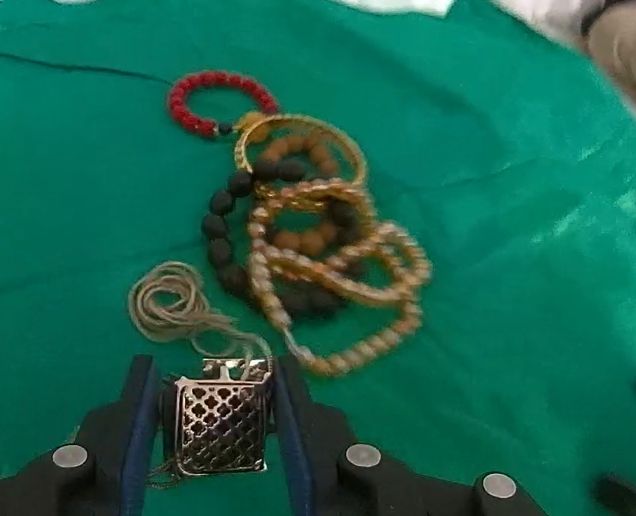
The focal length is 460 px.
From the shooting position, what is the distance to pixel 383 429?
0.17m

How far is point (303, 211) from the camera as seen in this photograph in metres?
0.21

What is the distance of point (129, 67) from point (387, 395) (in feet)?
0.80

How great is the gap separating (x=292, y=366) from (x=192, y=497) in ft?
0.20

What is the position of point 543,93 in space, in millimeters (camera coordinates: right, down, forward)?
(267, -181, 455)

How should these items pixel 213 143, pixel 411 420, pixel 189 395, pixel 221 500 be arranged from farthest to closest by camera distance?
pixel 213 143, pixel 411 420, pixel 221 500, pixel 189 395

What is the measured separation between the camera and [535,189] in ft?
1.02

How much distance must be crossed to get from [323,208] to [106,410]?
0.464 ft

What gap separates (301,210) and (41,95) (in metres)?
0.17

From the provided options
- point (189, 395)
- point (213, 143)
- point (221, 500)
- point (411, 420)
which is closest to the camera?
point (189, 395)

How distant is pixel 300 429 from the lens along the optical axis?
89 millimetres

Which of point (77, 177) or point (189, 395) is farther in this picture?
point (77, 177)

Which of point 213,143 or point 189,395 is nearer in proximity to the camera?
point 189,395

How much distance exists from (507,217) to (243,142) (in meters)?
0.17

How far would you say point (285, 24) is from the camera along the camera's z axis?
13.40 inches

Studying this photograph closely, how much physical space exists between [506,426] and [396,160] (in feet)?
0.54

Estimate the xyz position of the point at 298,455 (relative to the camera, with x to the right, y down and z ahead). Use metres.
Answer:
(-0.002, 0.038, 0.083)

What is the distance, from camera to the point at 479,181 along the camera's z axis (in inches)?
11.37

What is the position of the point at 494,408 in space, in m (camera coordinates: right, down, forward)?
(0.083, 0.066, 0.188)

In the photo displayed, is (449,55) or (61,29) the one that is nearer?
(61,29)

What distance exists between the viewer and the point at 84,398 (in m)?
0.13

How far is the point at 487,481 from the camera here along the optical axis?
2.90 inches

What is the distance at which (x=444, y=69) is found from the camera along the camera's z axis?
0.40m
